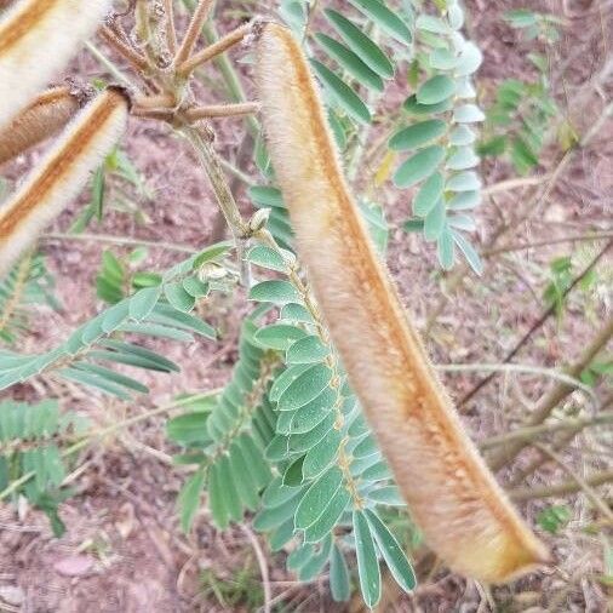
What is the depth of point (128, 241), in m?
0.307
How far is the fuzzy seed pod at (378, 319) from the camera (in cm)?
10.6
